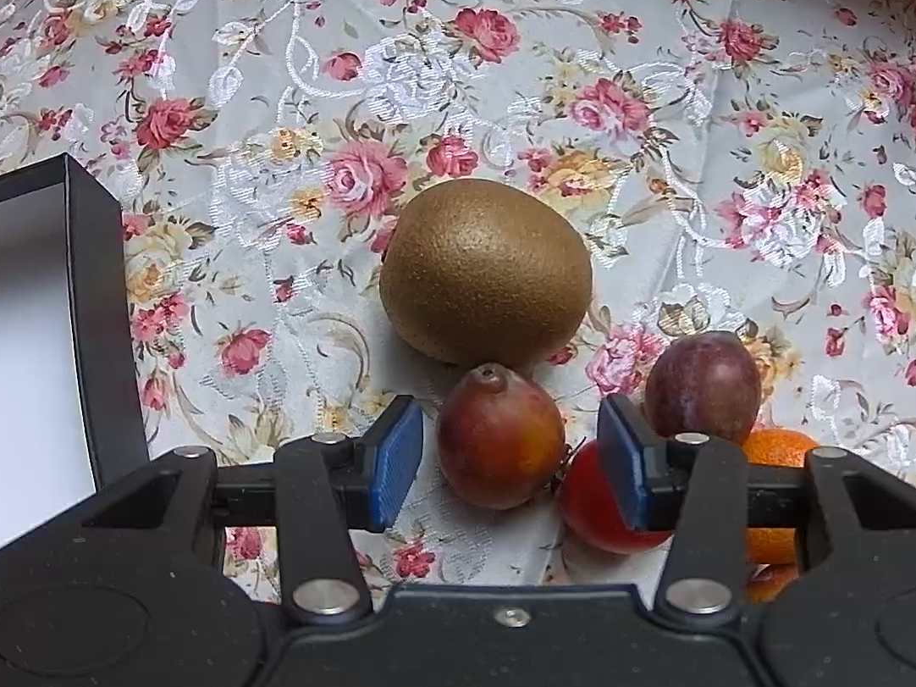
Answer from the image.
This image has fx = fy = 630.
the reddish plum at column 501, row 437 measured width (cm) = 3.4
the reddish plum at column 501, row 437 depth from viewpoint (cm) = 14.9
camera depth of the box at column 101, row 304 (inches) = 5.8
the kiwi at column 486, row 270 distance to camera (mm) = 151
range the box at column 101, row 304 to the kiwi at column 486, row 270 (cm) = 10.7
